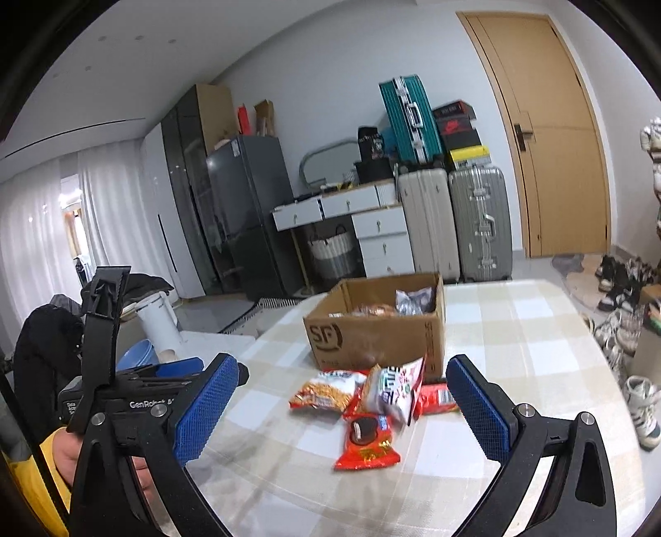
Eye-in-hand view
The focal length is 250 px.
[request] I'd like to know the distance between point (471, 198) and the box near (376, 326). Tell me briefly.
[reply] Close to 4.2 ft.
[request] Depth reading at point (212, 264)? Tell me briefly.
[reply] That's 8.1 ft.
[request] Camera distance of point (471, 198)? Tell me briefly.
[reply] Depth: 4.1 ft.
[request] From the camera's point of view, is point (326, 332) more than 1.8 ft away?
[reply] no
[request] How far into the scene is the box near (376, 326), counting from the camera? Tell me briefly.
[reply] 1.0 ft from the camera.
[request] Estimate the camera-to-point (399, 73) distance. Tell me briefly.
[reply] Looks like 4.8 ft.
